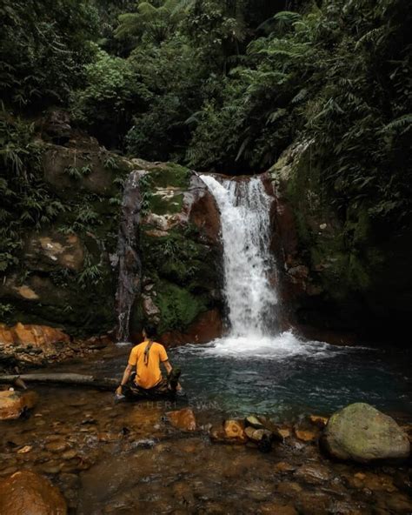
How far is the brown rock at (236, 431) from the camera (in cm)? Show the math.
Edges: (234, 419), (234, 440)
Real size: about 26.4 cm
Apparent size = 440 - 419 = 21 px
Focal length: about 350 px
Distance from the camera = focal length * real size / apparent size = 350 * 26.4 / 21 = 440.0 cm
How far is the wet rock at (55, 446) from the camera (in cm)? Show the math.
Edges: (44, 446), (69, 446)
Real size: about 27.3 cm
Apparent size = 69 - 44 = 25 px
Distance from the camera = focal length * real size / apparent size = 350 * 27.3 / 25 = 382.2 cm
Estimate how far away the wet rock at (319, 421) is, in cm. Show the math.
Edges: (309, 419), (328, 419)
Real size: about 25.2 cm
Apparent size = 328 - 309 = 19 px
Distance from the camera = focal length * real size / apparent size = 350 * 25.2 / 19 = 464.2 cm
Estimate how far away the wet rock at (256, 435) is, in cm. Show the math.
Edges: (244, 432), (271, 436)
Real size: about 32.3 cm
Apparent size = sqrt((271 - 244)^2 + (436 - 432)^2) = 27 px
Distance from the camera = focal length * real size / apparent size = 350 * 32.3 / 27 = 418.7 cm
